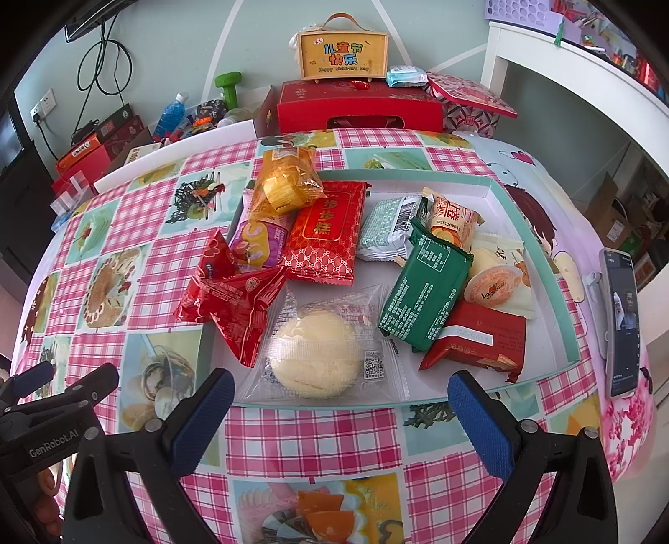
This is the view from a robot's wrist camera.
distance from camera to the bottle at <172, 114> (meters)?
0.444 m
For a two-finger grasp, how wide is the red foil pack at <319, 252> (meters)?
0.055 m
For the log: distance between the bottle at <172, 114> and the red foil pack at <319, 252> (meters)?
0.661 m
